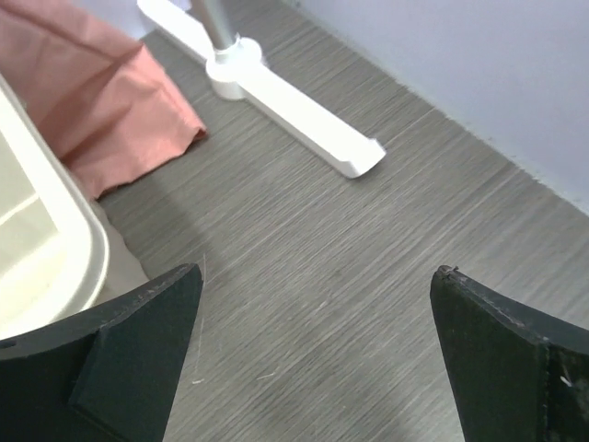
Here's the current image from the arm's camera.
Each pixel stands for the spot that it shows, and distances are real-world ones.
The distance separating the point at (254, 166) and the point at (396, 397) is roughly 21.4 centimeters.
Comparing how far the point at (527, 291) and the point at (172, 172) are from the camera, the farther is the point at (172, 172).
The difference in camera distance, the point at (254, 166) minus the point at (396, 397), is 11.0 centimeters.
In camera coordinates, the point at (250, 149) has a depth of 36.0 centimeters.
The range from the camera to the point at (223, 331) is 28.4 centimeters.
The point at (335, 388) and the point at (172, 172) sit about 23.3 centimeters from each other.
